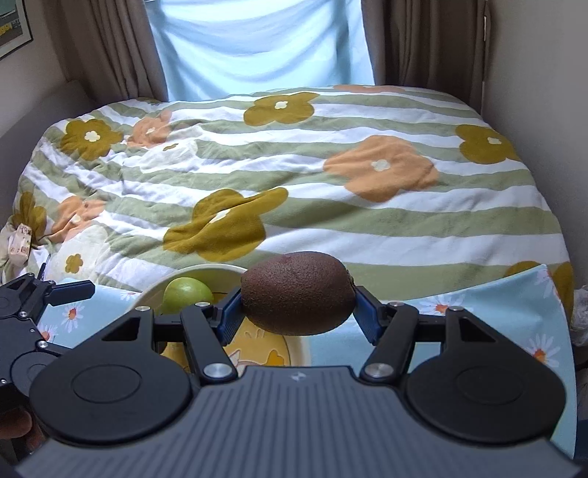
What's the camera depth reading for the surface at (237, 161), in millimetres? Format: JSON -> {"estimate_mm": 765}
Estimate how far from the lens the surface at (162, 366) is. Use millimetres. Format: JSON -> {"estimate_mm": 54}
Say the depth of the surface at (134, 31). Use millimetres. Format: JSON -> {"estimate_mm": 947}
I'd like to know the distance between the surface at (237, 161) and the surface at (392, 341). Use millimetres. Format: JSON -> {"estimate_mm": 755}
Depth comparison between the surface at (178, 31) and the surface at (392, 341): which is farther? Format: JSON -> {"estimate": "surface at (178, 31)"}
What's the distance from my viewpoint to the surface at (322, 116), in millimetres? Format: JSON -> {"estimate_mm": 839}
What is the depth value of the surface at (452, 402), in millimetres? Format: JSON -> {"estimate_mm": 41}
